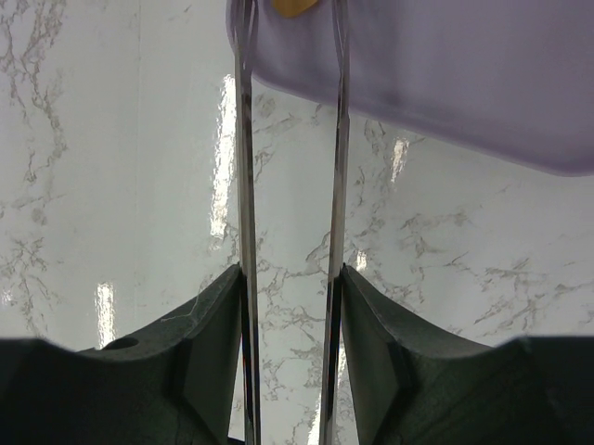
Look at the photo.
Question: Measure how far the surface at <132, 33> and the surface at <100, 104> are from each other. Use m.
Answer: 0.049 meters

Question: Please report the distance between the lens and the surface at <46, 112>. Use m.
Answer: 0.239 meters

Question: i need the depth for the surface at <132, 33>
Use m.
Answer: 0.212 meters

Question: depth from camera for the surface at <157, 67>
Use m.
Answer: 0.216 meters

Question: In this picture, how far from the camera is the surface at <100, 104> (m)?
Answer: 0.230 meters

